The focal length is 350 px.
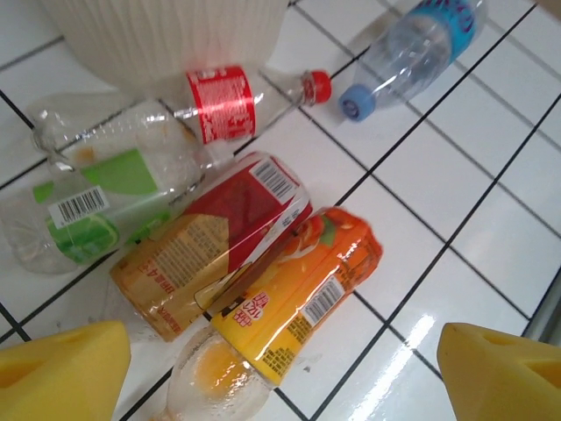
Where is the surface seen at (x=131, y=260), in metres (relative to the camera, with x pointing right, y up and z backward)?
(-0.093, -0.031, -0.219)

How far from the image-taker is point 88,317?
255 millimetres

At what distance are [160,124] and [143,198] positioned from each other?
10.7 cm

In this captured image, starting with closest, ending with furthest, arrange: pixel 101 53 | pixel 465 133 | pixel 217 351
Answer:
pixel 217 351 < pixel 101 53 < pixel 465 133

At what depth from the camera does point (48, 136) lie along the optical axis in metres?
0.296

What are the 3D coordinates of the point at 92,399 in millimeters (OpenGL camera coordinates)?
(-42, -42, -78)

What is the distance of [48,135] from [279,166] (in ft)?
0.677

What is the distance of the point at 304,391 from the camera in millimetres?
263

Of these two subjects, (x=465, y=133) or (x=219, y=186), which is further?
(x=465, y=133)

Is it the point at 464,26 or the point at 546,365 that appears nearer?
the point at 546,365

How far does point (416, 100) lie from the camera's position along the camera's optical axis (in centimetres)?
38.2

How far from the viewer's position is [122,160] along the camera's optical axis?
0.792ft

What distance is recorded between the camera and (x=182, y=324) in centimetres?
22.2

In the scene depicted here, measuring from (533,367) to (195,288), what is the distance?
0.182 meters

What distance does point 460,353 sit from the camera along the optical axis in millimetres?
83

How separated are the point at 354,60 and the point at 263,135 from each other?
147mm

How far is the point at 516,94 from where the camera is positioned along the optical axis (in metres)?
0.411

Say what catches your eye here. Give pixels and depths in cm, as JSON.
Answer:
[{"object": "green-label bottle", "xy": [96, 189], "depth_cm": 22.9}, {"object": "red-label bottle", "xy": [223, 101], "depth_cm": 26.9}, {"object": "orange bottle", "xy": [294, 303], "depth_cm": 22.6}, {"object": "amber bottle", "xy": [210, 259], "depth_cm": 22.2}]
